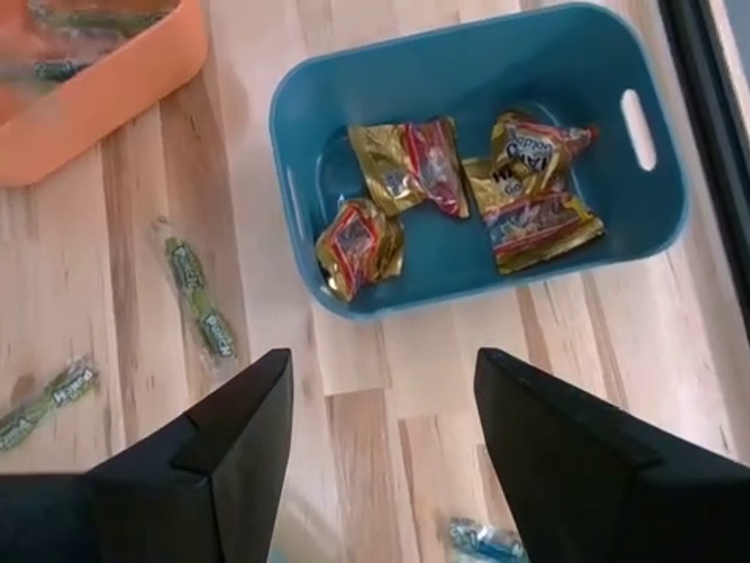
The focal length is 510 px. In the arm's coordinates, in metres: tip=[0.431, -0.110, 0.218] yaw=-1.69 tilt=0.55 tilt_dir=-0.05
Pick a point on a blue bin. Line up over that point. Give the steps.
Blue bin: pixel (483, 149)
Spot straight below the gripper: (376, 375)
Gap right in the image ≈ 0.074 m
Gap up in the image ≈ 0.150 m
Image right, in the arm's axes = (cos(yaw), sin(yaw)) = (cos(-1.69), sin(-1.69)) = (-0.119, -0.993)
Image up, in the arm's axes = (-sin(yaw), cos(yaw)) = (0.993, -0.119)
Move = gap right × image right + gap up × image up = 0.074 × (-0.119, -0.993) + 0.150 × (0.993, -0.119) = (0.140, -0.091) m
Goal = tip + move = (0.431, -0.110) + (0.140, -0.091) = (0.571, -0.201) m
Length of the move = √(0.140² + (-0.091)²) = 0.167 m
Lined up to begin with (within 0.02 m)? 0.167 ≥ 0.02, so no
